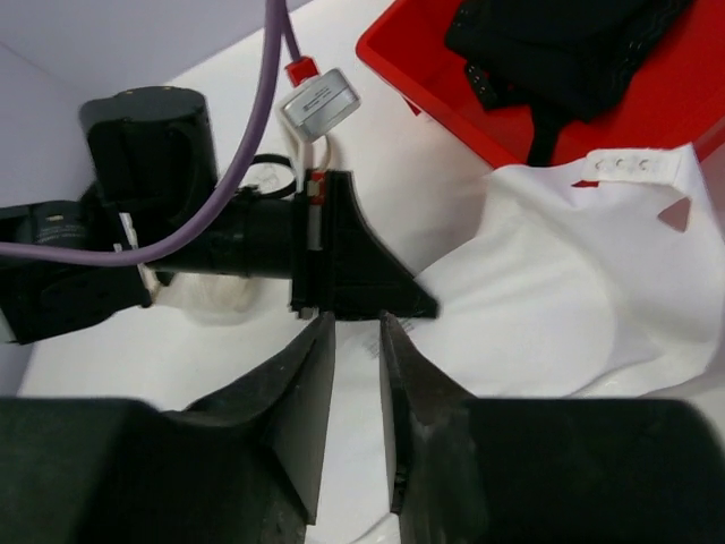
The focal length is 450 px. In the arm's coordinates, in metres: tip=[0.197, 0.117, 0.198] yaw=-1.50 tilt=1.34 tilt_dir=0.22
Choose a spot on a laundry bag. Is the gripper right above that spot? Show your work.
Laundry bag: pixel (585, 289)
Going straight down, the gripper lands at: (516, 397)
Error right in the image ≈ 0.055 m
Error up in the image ≈ 0.066 m
Image right, in the arm's axes = (cos(yaw), sin(yaw)) = (cos(-1.50), sin(-1.50)) = (0.071, -0.997)
Image up, in the arm's axes = (-sin(yaw), cos(yaw)) = (0.997, 0.071)
Move = error right × image right + error up × image up = 0.055 × (0.071, -0.997) + 0.066 × (0.997, 0.071) = (0.070, -0.050) m
Target = tip + move = (0.197, 0.117) + (0.070, -0.050) = (0.267, 0.067) m
Length of the move = √(0.070² + (-0.050)²) = 0.086 m
Lined up (within 0.02 m)? 0.086 ≥ 0.02, so no
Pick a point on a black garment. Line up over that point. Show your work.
Black garment: pixel (564, 57)
Going straight down, the gripper lands at: (516, 397)
Error right in the image ≈ 0.077 m
Error up in the image ≈ 0.235 m
Image right, in the arm's axes = (cos(yaw), sin(yaw)) = (cos(-1.50), sin(-1.50)) = (0.071, -0.997)
Image up, in the arm's axes = (-sin(yaw), cos(yaw)) = (0.997, 0.071)
Move = error right × image right + error up × image up = 0.077 × (0.071, -0.997) + 0.235 × (0.997, 0.071) = (0.240, -0.060) m
Target = tip + move = (0.197, 0.117) + (0.240, -0.060) = (0.437, 0.057) m
Length of the move = √(0.240² + (-0.060)²) = 0.247 m
Lined up before the move (within 0.02 m)? 0.247 ≥ 0.02, so no
